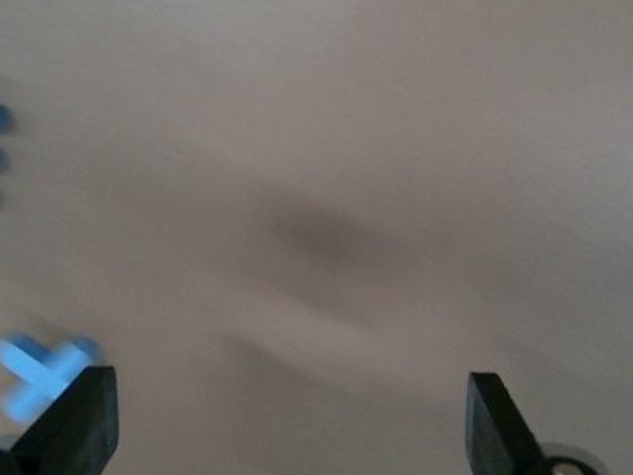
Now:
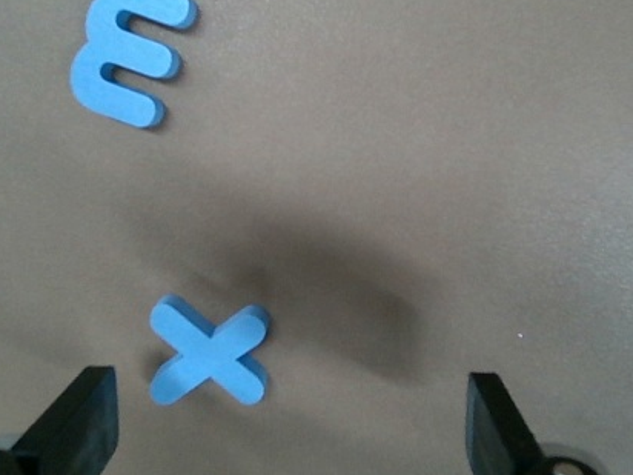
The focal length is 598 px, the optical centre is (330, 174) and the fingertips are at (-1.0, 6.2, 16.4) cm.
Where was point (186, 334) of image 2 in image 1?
[30, 367]
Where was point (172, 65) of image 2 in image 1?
out of view
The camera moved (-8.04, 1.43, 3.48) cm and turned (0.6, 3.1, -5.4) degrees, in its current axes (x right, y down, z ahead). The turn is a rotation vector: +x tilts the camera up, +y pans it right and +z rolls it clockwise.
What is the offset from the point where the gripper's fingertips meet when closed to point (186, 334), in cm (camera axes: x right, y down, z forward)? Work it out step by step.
Match in image 1: (30, 367)
Lens distortion: small
Corrected for the turn = (30, 367) rotated by (-0.6, -3.1, 5.4) degrees = (-31, 348)
Disparity in x = -31 - 186 = -217 px
Pixels from centre = -31 - 330 = -361 px
Depth = (focal length * move right - pixels from centre * move ahead) / disparity = (598 * (-8.04) - (-361) * 3.48) / (-217) = (-4807.92 - (-1256.28)) / (-217) = -3551.64 / (-217) = 16.4 cm
Right of the camera = (x - centre x) * depth / focal length = (186 - 330) * 16.4 / 598 = -3.9 cm
Down from the camera = (y - centre y) * depth / focal length = (334 - 174) * 16.4 / 598 = 4.4 cm
From the fingertips = (right, down, depth) - fingertips = (-3.9, 4.4, 16.4) - (-1.0, 6.2, 16.4) = (-2.9, -1.8, 0.0) cm
Between the fingers? no
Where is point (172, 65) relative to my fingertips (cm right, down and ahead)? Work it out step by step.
Match in image 1: out of view, so can't triangulate
Estimated depth: about 15.2 cm
Right of the camera = (x - centre x) * depth / focal length = (172 - 330) * 15.2 / 598 = -4.0 cm
Down from the camera = (y - centre y) * depth / focal length = (65 - 174) * 15.2 / 598 = -2.8 cm
From the fingertips = (right, down, depth) - fingertips = (-4.0, -2.8, 15.2) - (-1.0, 6.2, 16.4) = (-3.0, -9.0, -1.2) cm
Between the fingers? no
